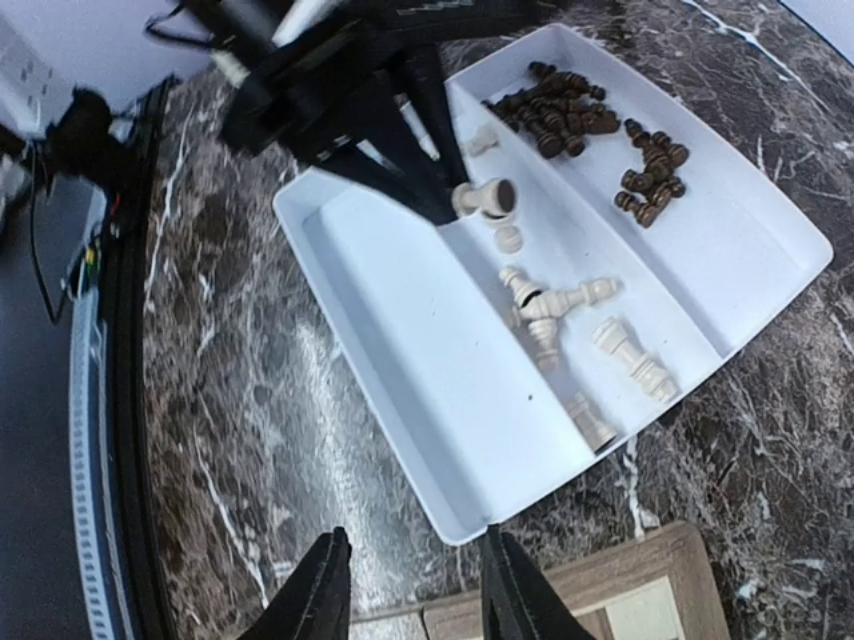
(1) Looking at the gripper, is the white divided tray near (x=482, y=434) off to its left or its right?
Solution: right
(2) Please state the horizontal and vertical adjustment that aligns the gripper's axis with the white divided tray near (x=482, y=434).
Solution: Right: 0.037 m, down: 0.075 m.
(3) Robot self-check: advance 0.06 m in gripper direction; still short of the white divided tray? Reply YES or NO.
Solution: YES.
